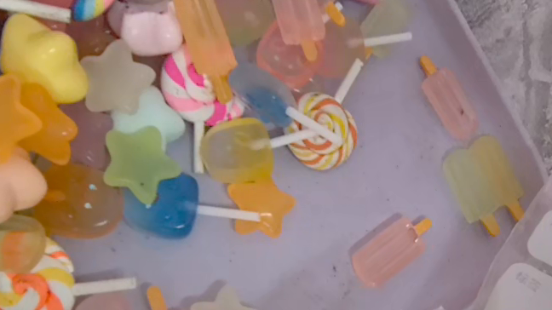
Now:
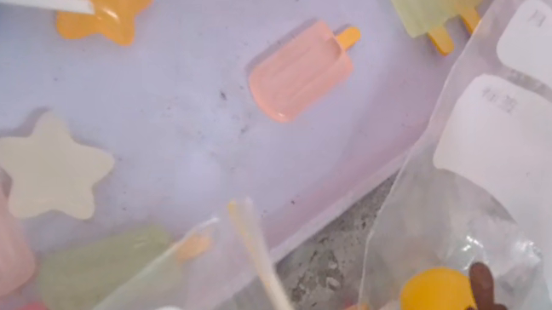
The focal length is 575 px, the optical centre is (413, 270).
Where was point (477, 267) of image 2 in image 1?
out of view
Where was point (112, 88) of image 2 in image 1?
[263, 266]
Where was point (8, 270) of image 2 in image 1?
out of view
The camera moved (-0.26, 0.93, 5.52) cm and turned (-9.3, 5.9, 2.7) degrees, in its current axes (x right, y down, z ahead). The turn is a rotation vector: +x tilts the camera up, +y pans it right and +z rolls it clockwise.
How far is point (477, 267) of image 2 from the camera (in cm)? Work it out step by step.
Same point in image 1: out of view, so can't triangulate
Depth by eye: about 12.0 cm
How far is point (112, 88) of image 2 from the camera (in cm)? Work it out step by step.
Same point in image 1: (263, 266)
Lens distortion: small, but non-square pixels can throw off triangulation
Depth by eye: about 13.1 cm
